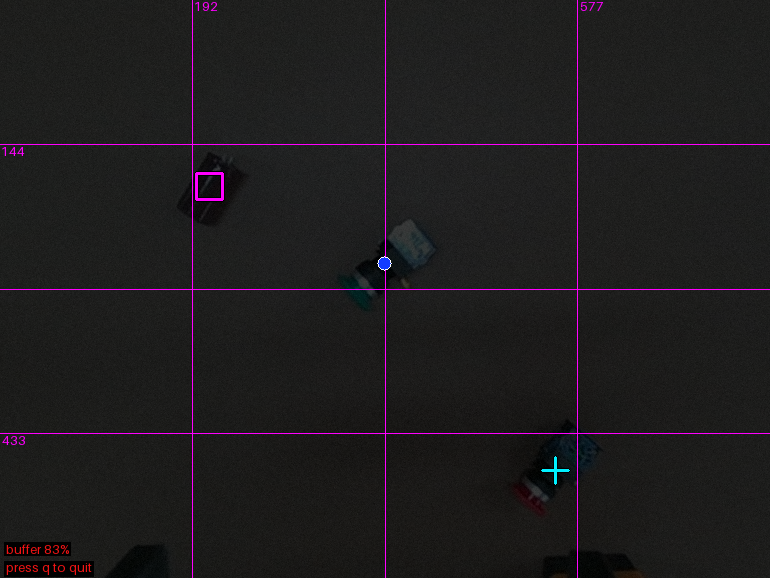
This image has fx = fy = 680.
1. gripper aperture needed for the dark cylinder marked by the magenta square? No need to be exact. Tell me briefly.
Close to 0.03 metres.
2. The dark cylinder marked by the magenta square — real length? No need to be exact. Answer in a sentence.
That's around 0.06 metres.
